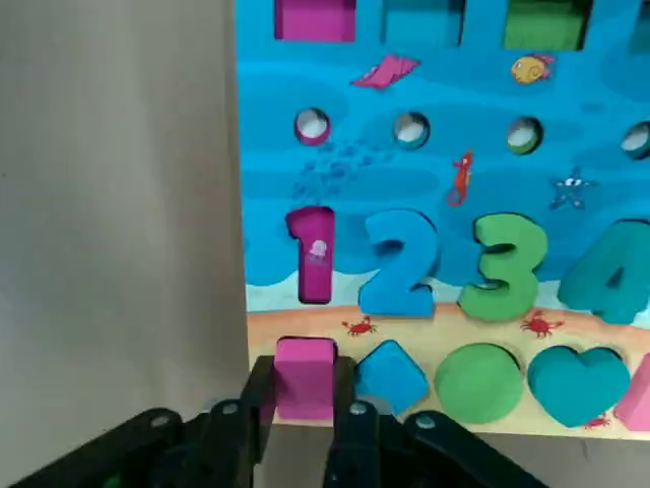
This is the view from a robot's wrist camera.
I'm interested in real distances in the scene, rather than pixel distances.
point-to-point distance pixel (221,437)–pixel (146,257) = 3.4 inches.
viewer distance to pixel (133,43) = 5.1 inches.
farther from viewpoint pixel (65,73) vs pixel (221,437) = Pixel (65,73).
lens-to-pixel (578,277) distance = 5.5 inches.
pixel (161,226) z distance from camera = 5.9 inches.
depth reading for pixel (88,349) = 6.7 inches.
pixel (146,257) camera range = 6.1 inches.
